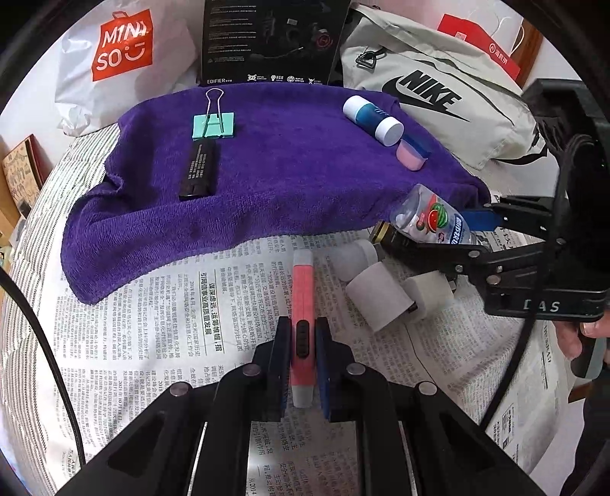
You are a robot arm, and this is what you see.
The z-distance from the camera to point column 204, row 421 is 6.1 cm.
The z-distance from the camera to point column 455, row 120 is 24.8 cm.
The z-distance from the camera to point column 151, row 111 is 17.8 cm.
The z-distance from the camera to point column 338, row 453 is 8.8 cm.
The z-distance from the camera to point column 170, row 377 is 9.9 cm.
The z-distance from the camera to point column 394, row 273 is 15.7 cm.
